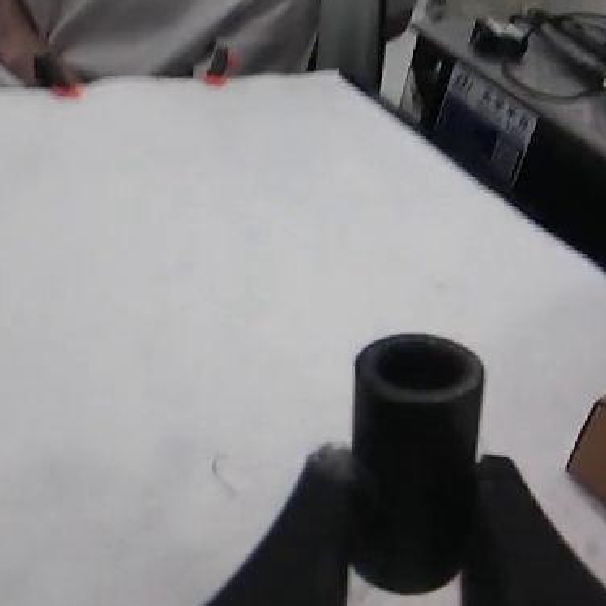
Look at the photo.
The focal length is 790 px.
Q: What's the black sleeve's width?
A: Approx. 17 millimetres.
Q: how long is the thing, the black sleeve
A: Approx. 37 millimetres.
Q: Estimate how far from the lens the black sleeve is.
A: Approx. 104 millimetres.
